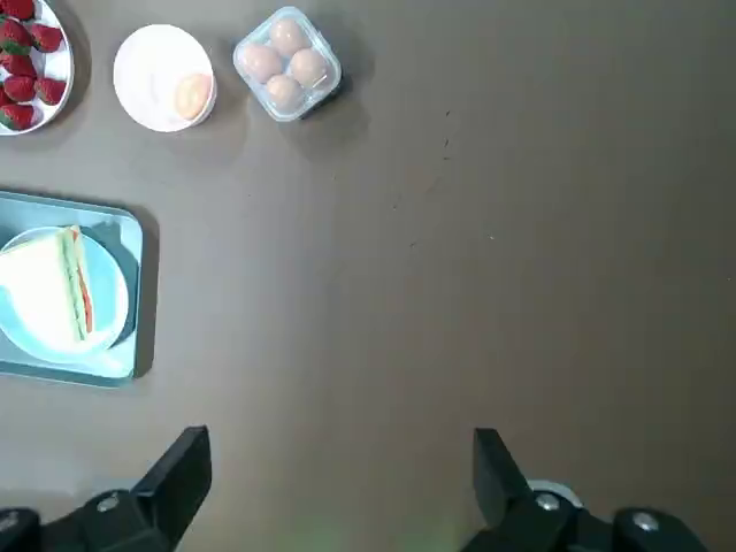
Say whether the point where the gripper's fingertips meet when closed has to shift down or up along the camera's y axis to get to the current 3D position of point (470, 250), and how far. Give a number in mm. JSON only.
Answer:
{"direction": "up", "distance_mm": 91}

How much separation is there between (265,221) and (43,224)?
11.77 inches

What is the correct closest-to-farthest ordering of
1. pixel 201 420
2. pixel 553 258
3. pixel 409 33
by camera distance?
1. pixel 409 33
2. pixel 553 258
3. pixel 201 420

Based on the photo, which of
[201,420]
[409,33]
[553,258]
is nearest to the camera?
[409,33]

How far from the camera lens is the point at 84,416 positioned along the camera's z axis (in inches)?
25.12

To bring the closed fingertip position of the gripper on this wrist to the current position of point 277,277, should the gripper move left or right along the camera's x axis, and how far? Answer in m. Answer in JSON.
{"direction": "left", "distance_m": 0.115}

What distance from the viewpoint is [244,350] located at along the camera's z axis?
0.617 m

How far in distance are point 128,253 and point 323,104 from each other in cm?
32.7

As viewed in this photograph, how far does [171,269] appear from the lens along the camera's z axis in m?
0.600

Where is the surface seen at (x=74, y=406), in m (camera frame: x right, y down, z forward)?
(-0.425, 0.185, 0.636)

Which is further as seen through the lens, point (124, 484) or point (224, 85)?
point (124, 484)

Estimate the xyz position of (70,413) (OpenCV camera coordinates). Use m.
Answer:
(-0.431, 0.196, 0.637)

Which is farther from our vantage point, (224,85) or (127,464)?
(127,464)

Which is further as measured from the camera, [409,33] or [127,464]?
[127,464]

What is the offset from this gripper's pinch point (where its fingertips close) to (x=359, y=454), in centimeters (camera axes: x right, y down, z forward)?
(-0.6, 20.1, 48.5)

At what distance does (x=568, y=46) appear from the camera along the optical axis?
21.45 inches

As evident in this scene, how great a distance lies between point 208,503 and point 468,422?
1.319 feet

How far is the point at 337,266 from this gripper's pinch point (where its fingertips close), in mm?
447

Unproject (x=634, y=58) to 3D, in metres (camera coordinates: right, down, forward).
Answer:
(0.327, -0.272, 0.545)

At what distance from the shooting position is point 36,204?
0.583 meters

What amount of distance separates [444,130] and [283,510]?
0.584 metres

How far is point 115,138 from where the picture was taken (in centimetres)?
57.3

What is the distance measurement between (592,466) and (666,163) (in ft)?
1.403

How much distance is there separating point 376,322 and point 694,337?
0.433 meters

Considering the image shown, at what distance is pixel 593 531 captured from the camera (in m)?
0.094

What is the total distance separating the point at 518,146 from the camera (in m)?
0.566

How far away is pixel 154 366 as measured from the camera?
2.045ft
